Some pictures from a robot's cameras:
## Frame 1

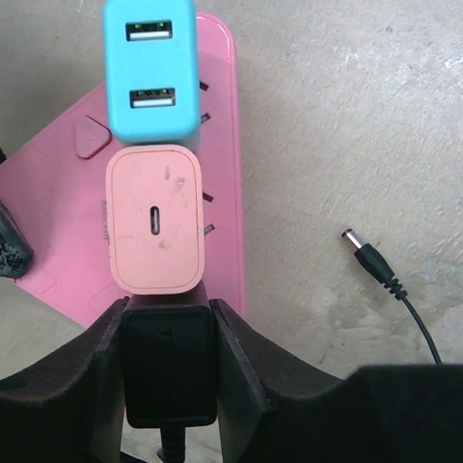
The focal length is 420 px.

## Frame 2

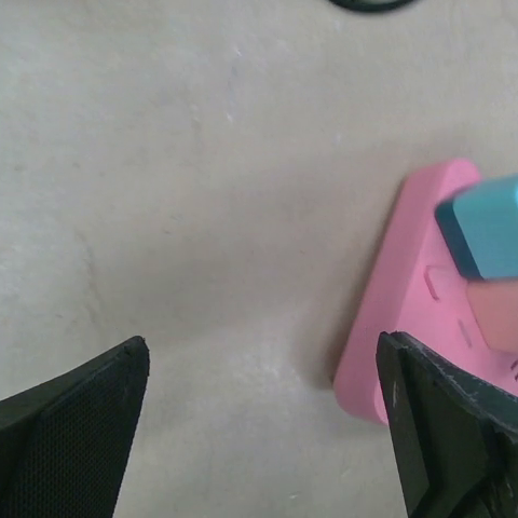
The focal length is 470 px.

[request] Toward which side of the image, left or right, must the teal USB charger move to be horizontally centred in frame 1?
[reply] right
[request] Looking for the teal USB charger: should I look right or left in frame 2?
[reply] right
